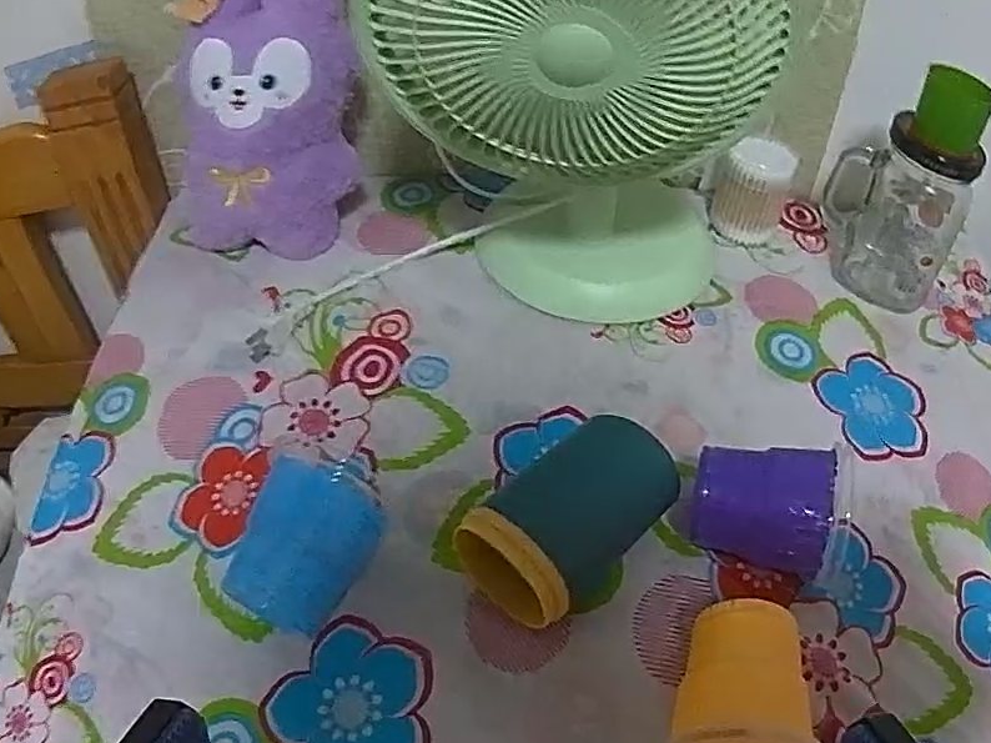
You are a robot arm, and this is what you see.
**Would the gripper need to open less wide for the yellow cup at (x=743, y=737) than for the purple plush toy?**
Yes.

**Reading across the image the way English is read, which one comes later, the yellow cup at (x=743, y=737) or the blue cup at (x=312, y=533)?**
The yellow cup.

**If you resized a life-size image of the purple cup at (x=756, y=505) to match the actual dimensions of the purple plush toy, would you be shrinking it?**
No.

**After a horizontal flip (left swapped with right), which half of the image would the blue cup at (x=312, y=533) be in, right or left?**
Right.

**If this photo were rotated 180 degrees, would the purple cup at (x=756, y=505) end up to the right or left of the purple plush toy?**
Left.

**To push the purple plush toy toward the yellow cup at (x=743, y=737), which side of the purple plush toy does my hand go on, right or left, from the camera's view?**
Left.

